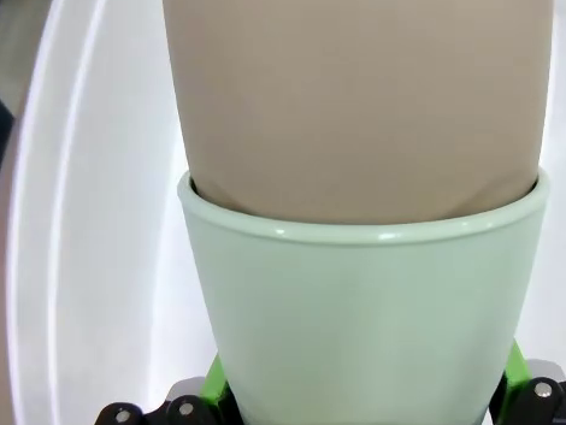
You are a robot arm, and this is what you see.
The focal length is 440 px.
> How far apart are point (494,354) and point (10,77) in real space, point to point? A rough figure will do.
1783 mm.
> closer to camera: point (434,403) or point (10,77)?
Point (434,403).
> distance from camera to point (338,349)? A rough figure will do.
69 mm.
